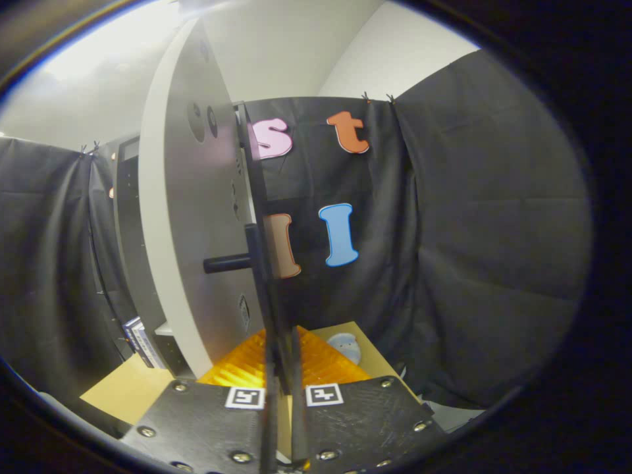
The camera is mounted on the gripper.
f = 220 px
the label @ (141, 342) z-depth: 49.5 centimetres
estimated 3D distance, the spot at (313, 180) to the spot at (291, 106): 43.9 centimetres
viewer distance to the spot at (149, 323): 39.4 centimetres
